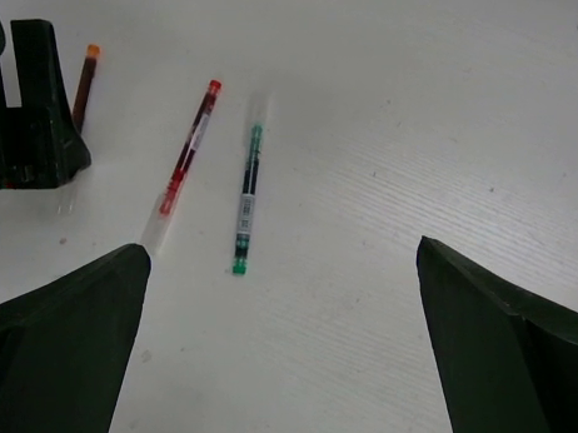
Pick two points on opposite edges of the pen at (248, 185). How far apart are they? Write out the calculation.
Real size ~ 14.0 cm
Edge pixels: (237, 274), (260, 94)
Size in pixels = sqrt((260 - 237)**2 + (274 - 94)**2) = 181 px
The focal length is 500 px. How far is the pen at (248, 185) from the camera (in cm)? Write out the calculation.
Depth = focal length * real size / size in pixels = 500 * 14.0 / 181 = 38.7 cm
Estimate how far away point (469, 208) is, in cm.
36.2
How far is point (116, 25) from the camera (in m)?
0.41
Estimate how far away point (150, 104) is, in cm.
39.2
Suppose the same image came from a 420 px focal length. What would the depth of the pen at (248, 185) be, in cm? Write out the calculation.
Depth = focal length * real size / size in pixels = 420 * 14.0 / 181 = 32.5 cm
